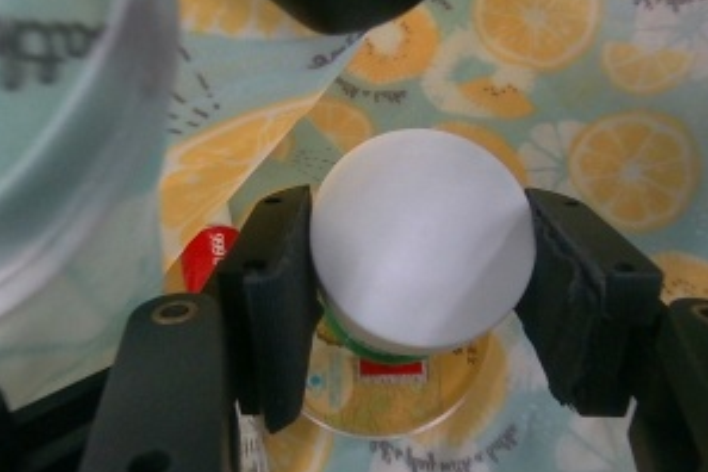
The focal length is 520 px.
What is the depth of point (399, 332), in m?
0.080
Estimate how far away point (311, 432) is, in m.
0.167
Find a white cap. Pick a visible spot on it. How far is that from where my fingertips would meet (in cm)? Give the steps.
Where the fingertips would meet: at (404, 256), depth ≈ 10.8 cm
White cap: at (420, 220), depth ≈ 8.4 cm
Forward = object depth - fingertip depth = 8.4 - 10.8 = -2.4 cm
Right of the fingertips ≈ 0.2 cm
Down from the fingertips ≈ -0.5 cm
Straight-line distance = √(forward² + right² + down²) = √((-2.4)² + 0.2² + (-0.5)²) = 2.5 cm
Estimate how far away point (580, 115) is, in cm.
20.8
